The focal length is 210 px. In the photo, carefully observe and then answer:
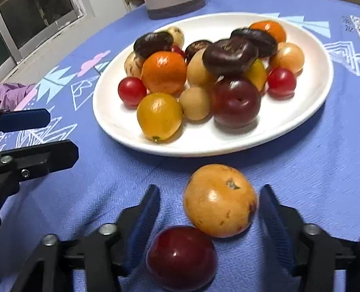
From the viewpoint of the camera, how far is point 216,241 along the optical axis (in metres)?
0.123

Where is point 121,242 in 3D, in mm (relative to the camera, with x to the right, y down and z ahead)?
(-25, 40, 78)

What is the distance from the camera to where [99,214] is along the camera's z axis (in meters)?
0.158

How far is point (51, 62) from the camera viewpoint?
3.498 feet

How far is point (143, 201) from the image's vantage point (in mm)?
107

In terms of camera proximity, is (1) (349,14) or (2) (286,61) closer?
(2) (286,61)

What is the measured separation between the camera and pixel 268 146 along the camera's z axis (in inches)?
6.10

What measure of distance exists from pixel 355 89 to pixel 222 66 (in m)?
0.163

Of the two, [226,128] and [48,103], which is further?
[48,103]

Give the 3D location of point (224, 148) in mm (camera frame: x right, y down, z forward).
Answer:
(27, 2, 122)

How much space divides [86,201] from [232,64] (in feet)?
0.543

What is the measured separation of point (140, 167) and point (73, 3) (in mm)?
1519

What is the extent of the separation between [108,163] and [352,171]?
0.211 metres

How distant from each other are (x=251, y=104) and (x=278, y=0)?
0.442m

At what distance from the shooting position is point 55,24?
1035 millimetres

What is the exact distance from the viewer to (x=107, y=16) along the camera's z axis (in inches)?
48.51

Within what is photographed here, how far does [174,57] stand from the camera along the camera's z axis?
0.185 metres

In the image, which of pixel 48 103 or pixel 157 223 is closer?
pixel 157 223

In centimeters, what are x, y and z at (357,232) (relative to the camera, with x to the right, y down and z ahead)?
(11.4, 6.0, 9.1)

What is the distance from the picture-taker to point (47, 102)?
0.326 meters

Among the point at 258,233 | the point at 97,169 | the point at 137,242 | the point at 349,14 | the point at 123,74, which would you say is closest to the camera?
the point at 137,242

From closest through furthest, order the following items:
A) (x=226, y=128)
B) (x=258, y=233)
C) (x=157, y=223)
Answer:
(x=258, y=233), (x=157, y=223), (x=226, y=128)

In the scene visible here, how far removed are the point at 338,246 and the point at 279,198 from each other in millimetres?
66
